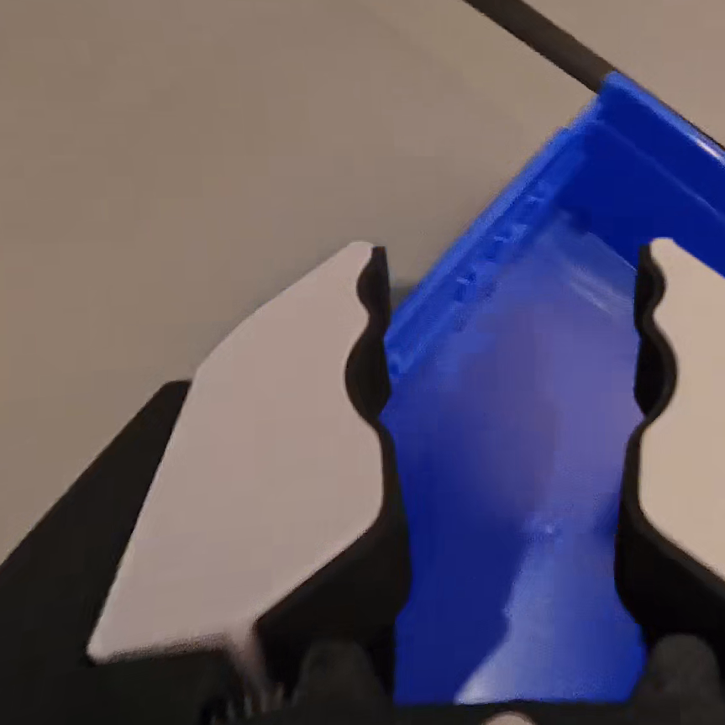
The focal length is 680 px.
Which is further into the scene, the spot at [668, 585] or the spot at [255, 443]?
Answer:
spot at [255, 443]
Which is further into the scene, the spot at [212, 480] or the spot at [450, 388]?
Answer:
spot at [450, 388]
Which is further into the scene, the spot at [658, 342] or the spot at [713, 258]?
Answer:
spot at [713, 258]
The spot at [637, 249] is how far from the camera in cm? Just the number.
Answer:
31.7
